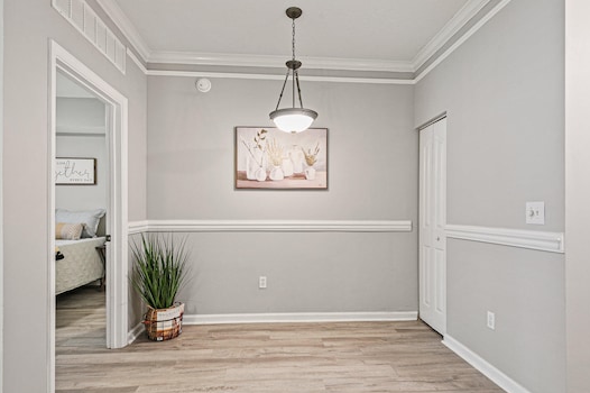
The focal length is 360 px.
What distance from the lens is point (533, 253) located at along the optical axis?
2044 mm

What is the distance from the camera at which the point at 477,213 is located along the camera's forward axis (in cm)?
262

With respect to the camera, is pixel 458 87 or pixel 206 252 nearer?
pixel 458 87

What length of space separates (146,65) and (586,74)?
3.40 metres

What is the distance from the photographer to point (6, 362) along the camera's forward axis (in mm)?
1564

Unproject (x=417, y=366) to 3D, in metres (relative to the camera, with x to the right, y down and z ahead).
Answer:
(0.89, 1.24, 2.56)

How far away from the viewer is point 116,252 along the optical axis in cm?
289

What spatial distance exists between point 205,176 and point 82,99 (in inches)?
118

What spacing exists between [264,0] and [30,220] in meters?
2.06

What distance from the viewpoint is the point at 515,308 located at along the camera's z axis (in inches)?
86.3

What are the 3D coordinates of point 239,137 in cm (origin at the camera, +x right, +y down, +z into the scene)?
(-55, -58, 356)

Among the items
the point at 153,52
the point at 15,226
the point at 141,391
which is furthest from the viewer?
the point at 153,52

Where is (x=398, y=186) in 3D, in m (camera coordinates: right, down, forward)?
(1.07, -0.09, 3.71)

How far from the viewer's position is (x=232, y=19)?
288 centimetres

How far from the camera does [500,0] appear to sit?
2.40m

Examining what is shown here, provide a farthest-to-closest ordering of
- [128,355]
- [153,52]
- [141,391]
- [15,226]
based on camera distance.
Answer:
[153,52]
[128,355]
[141,391]
[15,226]

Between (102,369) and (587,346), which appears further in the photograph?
(102,369)

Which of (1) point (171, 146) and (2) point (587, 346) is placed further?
(1) point (171, 146)

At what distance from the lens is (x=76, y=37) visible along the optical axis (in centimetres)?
223

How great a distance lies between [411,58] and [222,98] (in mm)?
1897

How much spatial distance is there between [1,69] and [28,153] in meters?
0.39

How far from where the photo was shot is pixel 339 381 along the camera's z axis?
7.64ft

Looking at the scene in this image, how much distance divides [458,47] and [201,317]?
329 cm
